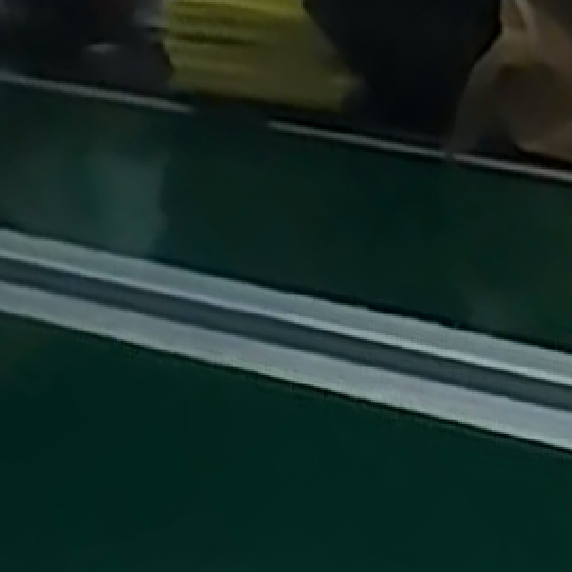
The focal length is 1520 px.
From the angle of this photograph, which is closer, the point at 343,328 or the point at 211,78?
the point at 343,328

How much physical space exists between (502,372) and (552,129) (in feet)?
1.50

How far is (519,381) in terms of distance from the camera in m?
0.81

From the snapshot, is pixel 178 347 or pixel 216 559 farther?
pixel 216 559

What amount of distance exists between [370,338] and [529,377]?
0.09m

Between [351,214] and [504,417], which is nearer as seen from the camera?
[504,417]

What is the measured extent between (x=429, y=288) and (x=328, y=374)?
50.6 cm

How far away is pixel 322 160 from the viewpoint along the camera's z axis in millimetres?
1300

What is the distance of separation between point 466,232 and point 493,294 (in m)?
0.06

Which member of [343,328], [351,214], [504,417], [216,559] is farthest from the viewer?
[351,214]

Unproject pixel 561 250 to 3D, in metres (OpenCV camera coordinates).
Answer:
(0.230, -0.030, 1.264)

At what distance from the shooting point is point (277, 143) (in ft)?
4.32

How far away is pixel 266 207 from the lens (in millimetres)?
1335

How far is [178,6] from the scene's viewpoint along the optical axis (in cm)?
145.7

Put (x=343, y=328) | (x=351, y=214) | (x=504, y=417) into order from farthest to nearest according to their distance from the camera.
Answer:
(x=351, y=214) → (x=343, y=328) → (x=504, y=417)

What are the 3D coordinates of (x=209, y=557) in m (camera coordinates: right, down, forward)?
(-0.053, 0.187, 1.041)

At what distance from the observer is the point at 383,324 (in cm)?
86.6

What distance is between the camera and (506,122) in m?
1.24

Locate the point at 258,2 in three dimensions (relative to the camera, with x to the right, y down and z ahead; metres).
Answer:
(-0.027, -0.284, 1.556)

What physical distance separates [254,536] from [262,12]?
0.67m

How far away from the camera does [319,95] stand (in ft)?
4.35

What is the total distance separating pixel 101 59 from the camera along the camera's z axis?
1574 mm

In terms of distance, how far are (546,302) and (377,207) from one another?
0.16 metres
